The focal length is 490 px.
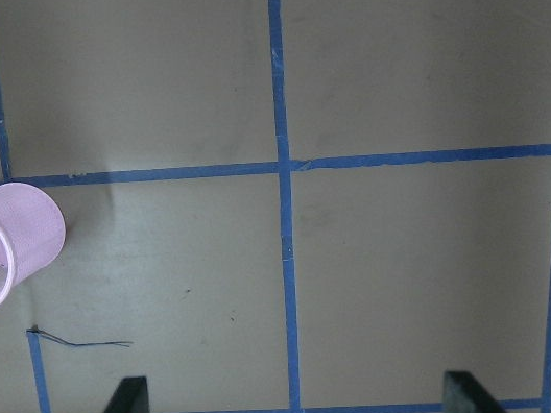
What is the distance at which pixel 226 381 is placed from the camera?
0.461 meters

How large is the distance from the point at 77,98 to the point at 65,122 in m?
0.024

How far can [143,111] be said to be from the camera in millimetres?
412

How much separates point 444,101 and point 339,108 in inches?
3.41

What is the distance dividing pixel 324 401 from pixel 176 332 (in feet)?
0.510

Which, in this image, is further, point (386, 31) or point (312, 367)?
point (312, 367)

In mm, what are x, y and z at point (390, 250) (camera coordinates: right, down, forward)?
(102, 40, 436)

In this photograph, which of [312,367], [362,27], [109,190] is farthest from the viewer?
[312,367]

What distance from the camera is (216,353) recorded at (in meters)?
0.456

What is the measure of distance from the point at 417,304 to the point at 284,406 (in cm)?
16.0

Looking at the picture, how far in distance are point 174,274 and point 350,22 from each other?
0.870ft

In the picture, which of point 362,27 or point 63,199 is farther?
point 63,199

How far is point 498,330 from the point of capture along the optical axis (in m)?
0.451

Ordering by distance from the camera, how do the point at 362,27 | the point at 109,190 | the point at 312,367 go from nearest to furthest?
the point at 362,27 → the point at 109,190 → the point at 312,367

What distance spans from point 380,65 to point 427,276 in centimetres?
19.0

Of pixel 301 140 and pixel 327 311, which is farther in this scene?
pixel 327 311

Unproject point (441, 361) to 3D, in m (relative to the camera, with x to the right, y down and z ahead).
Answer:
(0.155, 0.144, 0.457)

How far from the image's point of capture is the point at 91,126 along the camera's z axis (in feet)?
1.361

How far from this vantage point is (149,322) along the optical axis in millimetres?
450

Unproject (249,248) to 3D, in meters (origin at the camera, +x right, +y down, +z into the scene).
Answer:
(-0.023, 0.038, 0.436)

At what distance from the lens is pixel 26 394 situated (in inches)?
18.31

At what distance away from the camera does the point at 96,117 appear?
41.3cm

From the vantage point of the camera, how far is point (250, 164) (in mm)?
421
